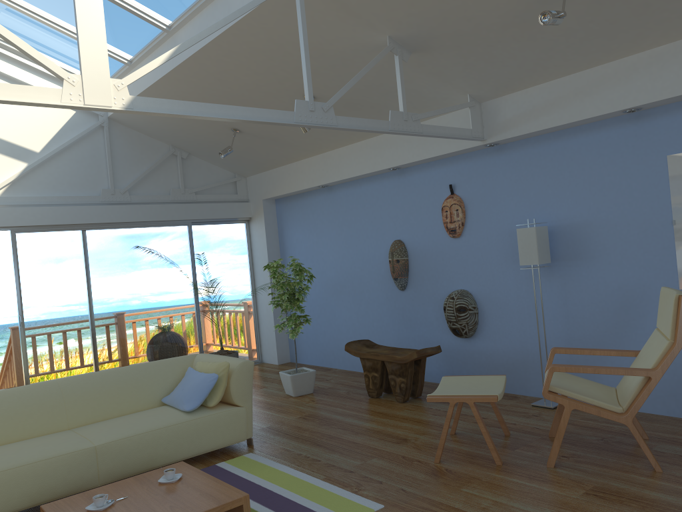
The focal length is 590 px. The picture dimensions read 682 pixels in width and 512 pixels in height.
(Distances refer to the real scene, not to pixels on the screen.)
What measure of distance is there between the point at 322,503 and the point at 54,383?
228 centimetres

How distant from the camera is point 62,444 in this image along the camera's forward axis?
3717 millimetres

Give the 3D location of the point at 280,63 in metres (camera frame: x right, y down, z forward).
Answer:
(-0.52, -1.65, 5.04)

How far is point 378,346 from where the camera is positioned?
5.83 m

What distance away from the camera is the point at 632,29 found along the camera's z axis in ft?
12.5

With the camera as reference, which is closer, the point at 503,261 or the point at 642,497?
the point at 642,497

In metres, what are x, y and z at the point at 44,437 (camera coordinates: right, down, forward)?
(-1.97, 1.21, 3.94)

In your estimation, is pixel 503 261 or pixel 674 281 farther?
pixel 503 261

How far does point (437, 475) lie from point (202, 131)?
481cm

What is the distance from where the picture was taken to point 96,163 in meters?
6.90

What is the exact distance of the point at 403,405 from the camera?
17.2 ft

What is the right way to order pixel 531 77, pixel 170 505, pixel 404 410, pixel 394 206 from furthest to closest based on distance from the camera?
1. pixel 394 206
2. pixel 404 410
3. pixel 531 77
4. pixel 170 505

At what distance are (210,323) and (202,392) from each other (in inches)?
139

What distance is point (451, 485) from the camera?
11.1 feet

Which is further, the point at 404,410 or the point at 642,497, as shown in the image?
the point at 404,410

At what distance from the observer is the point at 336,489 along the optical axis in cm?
345

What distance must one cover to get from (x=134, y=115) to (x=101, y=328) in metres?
2.47

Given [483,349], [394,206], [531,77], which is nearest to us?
[531,77]

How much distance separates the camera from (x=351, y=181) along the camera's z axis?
6727 mm

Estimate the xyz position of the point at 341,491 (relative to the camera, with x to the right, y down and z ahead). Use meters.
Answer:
(0.00, 1.36, 3.43)

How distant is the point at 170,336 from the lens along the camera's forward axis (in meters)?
7.31

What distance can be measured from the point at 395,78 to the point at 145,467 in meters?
3.51

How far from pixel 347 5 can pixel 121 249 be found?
13.9 feet
